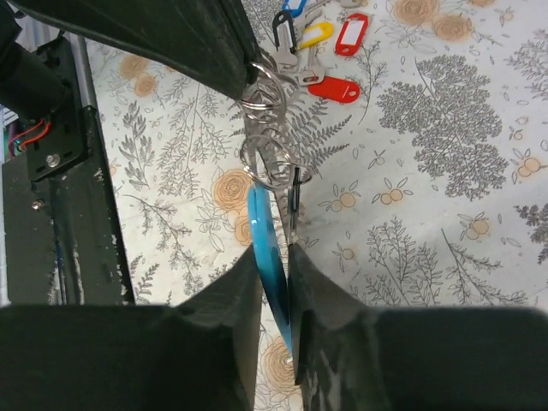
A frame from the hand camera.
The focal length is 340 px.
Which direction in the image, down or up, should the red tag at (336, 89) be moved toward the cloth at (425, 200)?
down
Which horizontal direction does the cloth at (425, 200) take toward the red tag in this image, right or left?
left
